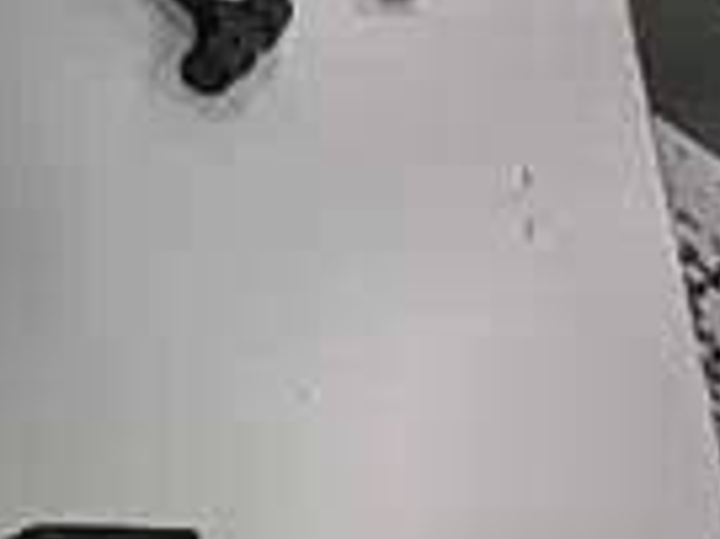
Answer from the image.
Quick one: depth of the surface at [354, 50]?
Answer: About 60.1 cm
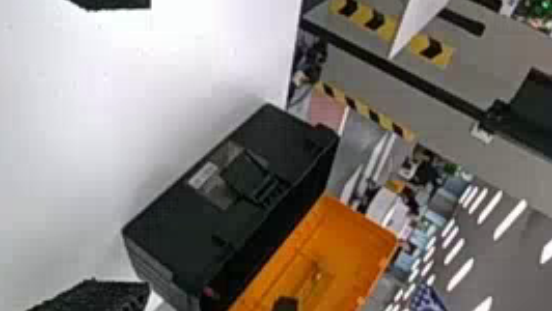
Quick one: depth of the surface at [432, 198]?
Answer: About 1073.3 cm
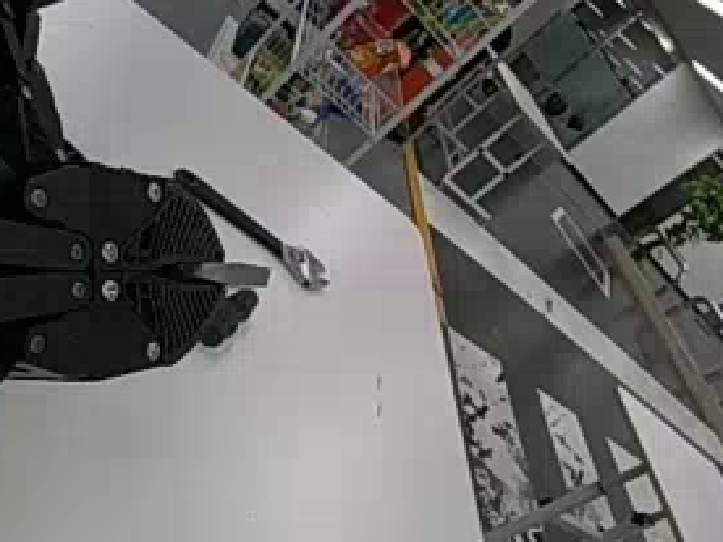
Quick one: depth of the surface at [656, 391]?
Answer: About 487.7 cm
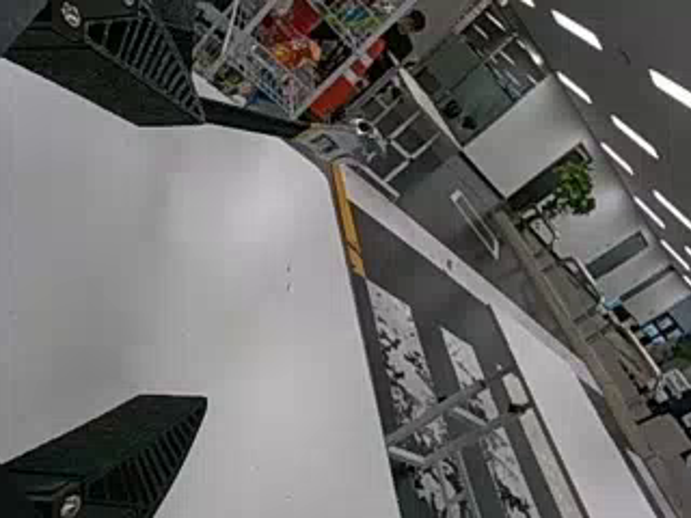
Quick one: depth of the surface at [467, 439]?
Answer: About 175.1 cm
